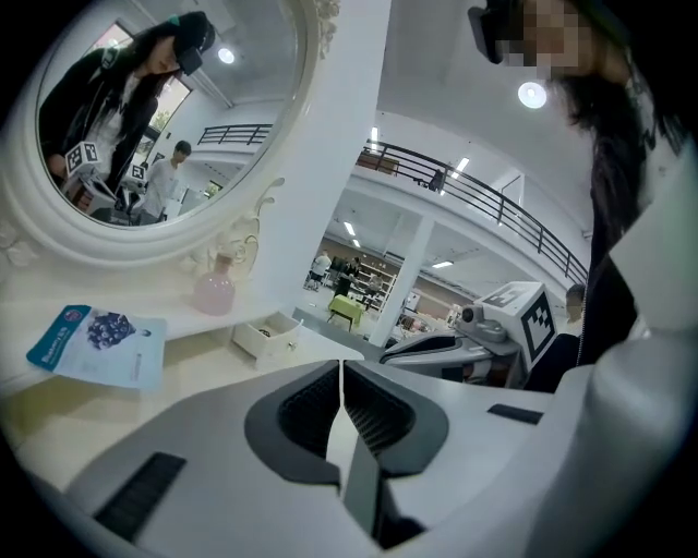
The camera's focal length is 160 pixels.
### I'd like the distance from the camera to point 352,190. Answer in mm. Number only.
2814

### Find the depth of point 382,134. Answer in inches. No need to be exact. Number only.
137

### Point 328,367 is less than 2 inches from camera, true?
No

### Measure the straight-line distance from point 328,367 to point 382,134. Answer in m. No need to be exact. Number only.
5.23

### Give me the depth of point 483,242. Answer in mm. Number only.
2594

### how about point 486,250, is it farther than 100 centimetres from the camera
Yes

